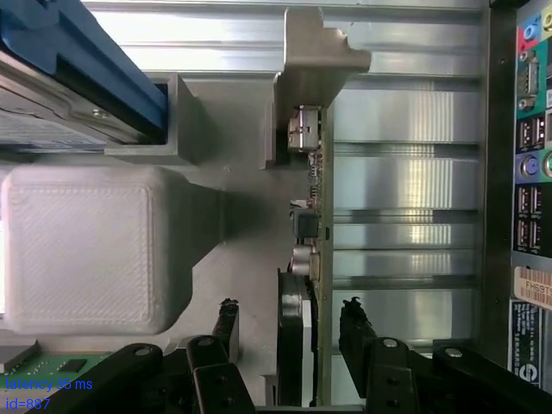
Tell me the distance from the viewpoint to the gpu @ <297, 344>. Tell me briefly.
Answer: Measured from the camera, the gpu @ <297, 344> is 4.7 inches away.
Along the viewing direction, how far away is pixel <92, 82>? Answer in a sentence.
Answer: Seen from the camera, pixel <92, 82> lies at a depth of 3.7 inches.
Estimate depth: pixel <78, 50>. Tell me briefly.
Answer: The scene depth at pixel <78, 50> is 3.3 inches.
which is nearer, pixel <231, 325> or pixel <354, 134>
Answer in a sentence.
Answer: When pixel <231, 325> and pixel <354, 134> are compared by distance to the camera, the closer is pixel <231, 325>.
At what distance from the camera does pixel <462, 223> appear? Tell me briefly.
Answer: The camera sees pixel <462, 223> at a depth of 8.0 inches.
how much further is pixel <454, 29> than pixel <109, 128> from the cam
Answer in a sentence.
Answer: From the camera, pixel <454, 29> is more distant than pixel <109, 128> by 2.8 inches.
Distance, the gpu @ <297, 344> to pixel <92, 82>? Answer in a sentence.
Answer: The real-world distance between the gpu @ <297, 344> and pixel <92, 82> is approximately 4.2 inches.
